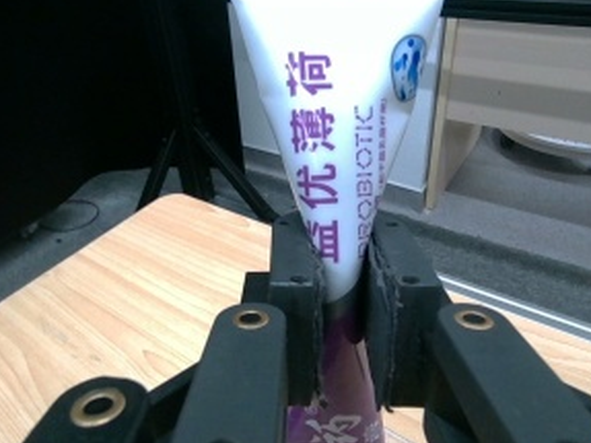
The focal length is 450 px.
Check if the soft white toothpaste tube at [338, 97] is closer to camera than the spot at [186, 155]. Yes
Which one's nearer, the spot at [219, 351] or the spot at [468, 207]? spot at [219, 351]
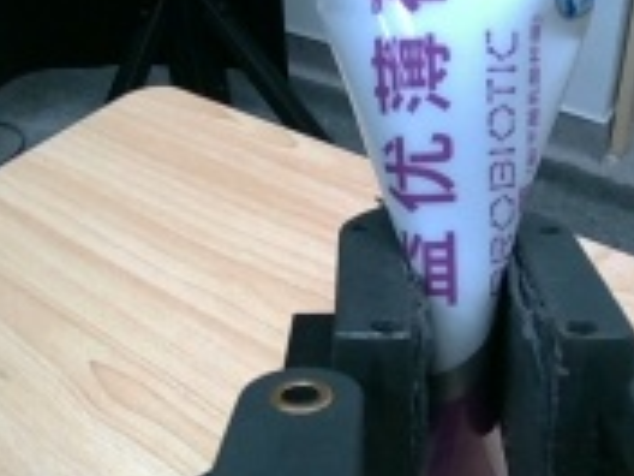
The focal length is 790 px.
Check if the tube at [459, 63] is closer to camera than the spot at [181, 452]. Yes
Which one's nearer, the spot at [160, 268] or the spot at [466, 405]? spot at [466, 405]
